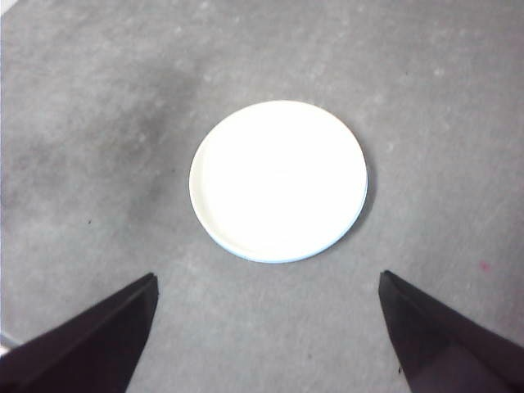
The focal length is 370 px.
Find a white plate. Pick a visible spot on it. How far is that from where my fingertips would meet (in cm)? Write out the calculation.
Where the fingertips would meet: at (271, 284), depth ≈ 12.3 cm
White plate: at (279, 175), depth ≈ 45.2 cm
Forward = object depth − fingertip depth = 45.2 − 12.3 = 32.9 cm
Right of the fingertips ≈ 1.3 cm
Down from the fingertips ≈ -5.4 cm
Total distance = √(forward² + right² + down²) = √(32.9² + 1.3² + (-5.4)²) = 33.4 cm
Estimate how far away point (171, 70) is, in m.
0.579
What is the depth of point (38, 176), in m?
0.515
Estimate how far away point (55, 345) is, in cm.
7.9
